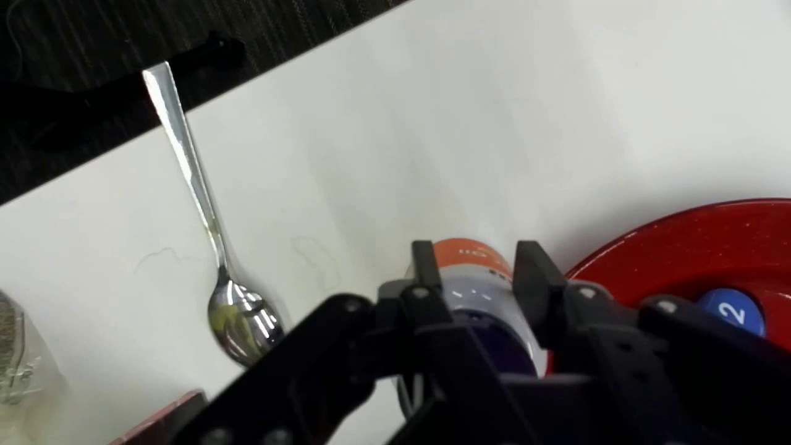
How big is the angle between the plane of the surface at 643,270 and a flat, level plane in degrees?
approx. 12 deg

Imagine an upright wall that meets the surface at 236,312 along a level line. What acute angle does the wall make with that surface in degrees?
approx. 85 deg

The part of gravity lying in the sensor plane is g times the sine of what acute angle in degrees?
approx. 11 deg

